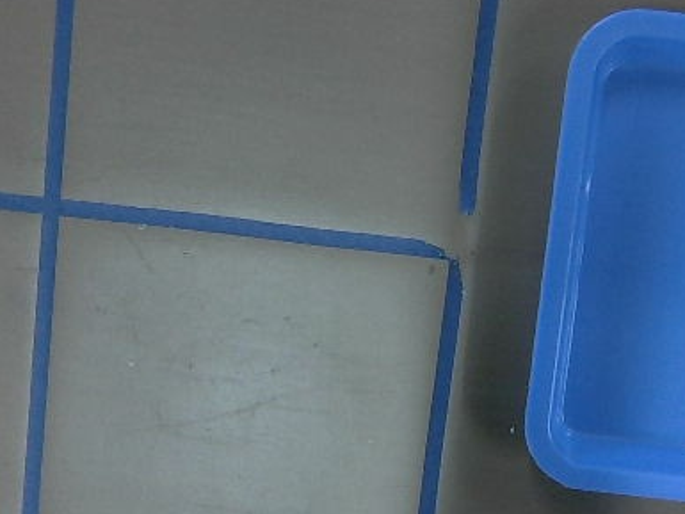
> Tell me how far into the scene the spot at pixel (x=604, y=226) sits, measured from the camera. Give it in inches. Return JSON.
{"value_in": 18.4}
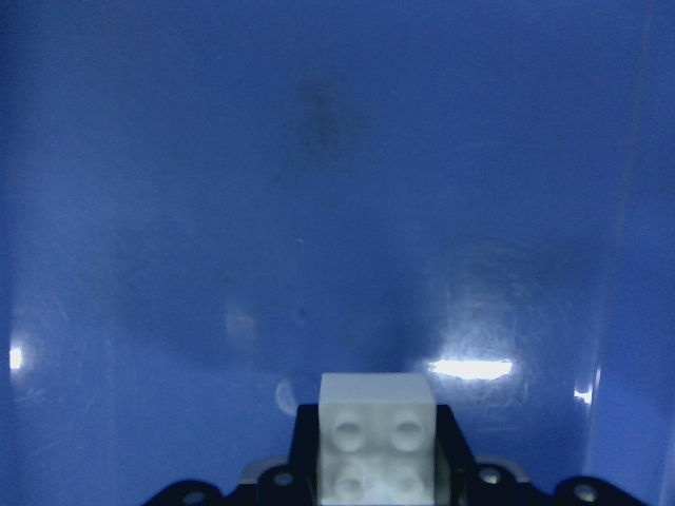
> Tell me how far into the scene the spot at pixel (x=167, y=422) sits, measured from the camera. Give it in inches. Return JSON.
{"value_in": 6.6}
